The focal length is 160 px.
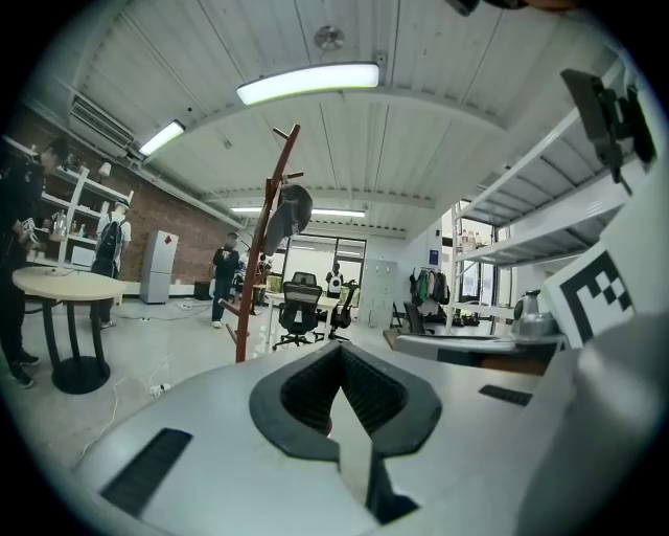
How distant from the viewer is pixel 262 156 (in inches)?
79.69

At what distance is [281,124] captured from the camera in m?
1.438

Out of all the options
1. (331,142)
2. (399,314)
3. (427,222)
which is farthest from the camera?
(399,314)

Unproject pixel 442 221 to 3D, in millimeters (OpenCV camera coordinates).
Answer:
(3255, -1412, 4201)

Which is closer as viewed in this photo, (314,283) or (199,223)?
(314,283)

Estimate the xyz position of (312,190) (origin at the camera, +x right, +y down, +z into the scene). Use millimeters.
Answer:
(-472, -1497, 2845)

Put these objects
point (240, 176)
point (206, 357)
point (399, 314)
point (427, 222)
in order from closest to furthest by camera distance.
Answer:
point (206, 357)
point (240, 176)
point (427, 222)
point (399, 314)

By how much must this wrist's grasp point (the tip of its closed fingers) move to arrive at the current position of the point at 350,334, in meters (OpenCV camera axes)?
(0.269, 1.254, 2.812)

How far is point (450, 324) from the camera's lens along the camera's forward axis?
1154 mm

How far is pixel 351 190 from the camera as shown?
2662mm

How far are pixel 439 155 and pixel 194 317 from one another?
15.257ft

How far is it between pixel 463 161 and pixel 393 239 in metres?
2.786

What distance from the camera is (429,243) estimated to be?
409.8 centimetres

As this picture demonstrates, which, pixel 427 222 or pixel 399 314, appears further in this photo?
pixel 399 314

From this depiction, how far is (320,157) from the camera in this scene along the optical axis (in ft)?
6.594

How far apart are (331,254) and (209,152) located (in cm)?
374.2

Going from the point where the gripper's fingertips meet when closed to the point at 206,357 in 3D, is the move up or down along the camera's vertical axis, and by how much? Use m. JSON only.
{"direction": "down", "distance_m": 0.989}

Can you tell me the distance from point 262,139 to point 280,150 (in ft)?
0.963

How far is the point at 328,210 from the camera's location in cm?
297.3

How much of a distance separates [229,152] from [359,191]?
2306 mm

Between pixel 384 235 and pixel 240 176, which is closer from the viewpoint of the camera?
pixel 240 176

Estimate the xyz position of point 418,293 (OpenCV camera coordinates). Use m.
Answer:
(2.104, 0.673, 3.741)

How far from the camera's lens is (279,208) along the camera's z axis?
0.406m

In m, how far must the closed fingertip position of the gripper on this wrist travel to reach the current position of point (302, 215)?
0.446

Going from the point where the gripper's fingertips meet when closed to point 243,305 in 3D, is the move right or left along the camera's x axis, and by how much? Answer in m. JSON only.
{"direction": "left", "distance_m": 0.285}

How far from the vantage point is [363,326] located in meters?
3.591

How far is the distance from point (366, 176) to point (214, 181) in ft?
10.443
